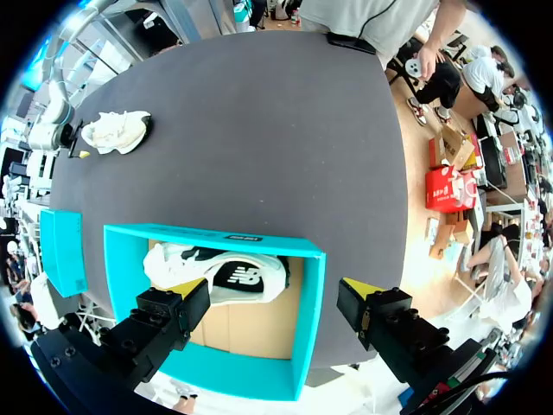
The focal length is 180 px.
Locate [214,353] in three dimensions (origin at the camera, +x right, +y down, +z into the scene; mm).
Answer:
(-140, 330, 315)

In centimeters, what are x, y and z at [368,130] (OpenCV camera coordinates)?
(21.3, -18.6, 34.8)

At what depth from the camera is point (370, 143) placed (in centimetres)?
34.7

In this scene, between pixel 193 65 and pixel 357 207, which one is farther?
pixel 193 65

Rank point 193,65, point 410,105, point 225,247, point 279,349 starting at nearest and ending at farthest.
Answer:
point 225,247 → point 279,349 → point 193,65 → point 410,105

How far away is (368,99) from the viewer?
0.352 metres

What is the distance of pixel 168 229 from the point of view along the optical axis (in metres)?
0.283

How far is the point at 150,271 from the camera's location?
279 mm

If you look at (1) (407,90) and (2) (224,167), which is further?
(1) (407,90)

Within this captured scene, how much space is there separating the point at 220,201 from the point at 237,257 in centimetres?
14.5

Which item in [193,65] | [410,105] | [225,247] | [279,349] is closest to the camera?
[225,247]

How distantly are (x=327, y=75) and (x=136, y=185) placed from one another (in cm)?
56.4

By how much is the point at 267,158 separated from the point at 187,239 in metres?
0.222

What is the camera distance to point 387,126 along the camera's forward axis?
34.7 cm

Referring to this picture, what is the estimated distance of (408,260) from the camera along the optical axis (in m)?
1.033

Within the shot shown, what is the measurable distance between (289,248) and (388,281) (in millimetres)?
289

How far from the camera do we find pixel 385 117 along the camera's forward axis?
1.142 feet

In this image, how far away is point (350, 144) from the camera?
349 millimetres

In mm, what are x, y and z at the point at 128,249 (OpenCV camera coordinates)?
(-305, 79, 284)

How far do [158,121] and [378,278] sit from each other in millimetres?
666

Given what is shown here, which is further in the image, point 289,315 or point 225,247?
point 289,315

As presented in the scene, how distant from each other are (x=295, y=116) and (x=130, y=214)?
1.536ft

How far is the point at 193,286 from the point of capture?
0.297 ft
